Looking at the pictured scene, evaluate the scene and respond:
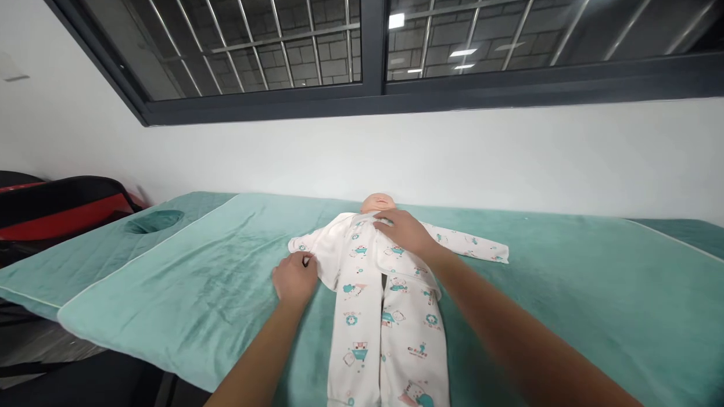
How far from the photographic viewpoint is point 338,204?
2.158 feet

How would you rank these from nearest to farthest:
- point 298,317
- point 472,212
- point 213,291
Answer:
point 298,317, point 213,291, point 472,212

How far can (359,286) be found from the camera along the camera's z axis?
30.4 centimetres

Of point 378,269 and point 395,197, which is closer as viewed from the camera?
point 378,269

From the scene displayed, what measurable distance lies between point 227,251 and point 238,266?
8.4 cm

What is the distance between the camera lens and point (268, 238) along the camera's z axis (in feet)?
1.613

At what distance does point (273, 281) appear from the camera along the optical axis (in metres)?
0.364

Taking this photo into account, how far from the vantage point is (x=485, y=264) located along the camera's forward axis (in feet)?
1.328

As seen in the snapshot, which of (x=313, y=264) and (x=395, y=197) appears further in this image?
(x=395, y=197)

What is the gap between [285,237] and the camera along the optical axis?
1.620ft

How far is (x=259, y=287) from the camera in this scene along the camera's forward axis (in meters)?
0.361

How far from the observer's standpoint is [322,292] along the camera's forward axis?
0.356 metres

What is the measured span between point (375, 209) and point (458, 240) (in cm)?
21.3

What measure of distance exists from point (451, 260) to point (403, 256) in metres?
0.084

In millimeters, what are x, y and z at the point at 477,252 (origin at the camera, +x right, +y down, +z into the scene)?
(249, 141, 417)

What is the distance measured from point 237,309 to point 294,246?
17.6cm

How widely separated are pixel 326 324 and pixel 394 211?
11.65 inches

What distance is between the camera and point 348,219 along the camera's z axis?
47.0 centimetres

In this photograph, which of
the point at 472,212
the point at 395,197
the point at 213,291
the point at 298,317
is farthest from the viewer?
the point at 395,197

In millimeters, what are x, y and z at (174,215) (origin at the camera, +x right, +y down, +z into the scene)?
(-732, 62, 666)

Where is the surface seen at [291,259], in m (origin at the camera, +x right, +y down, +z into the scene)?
(-0.146, 0.151, 0.370)

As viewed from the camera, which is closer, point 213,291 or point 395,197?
point 213,291

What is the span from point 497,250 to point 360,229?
308 millimetres
